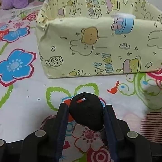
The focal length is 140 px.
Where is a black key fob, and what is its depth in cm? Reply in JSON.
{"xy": [87, 114], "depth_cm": 12.0}
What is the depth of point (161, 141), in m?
0.146
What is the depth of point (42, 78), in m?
0.215
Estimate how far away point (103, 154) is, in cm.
13.9
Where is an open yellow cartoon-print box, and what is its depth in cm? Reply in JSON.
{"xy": [101, 49], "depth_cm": 17.7}
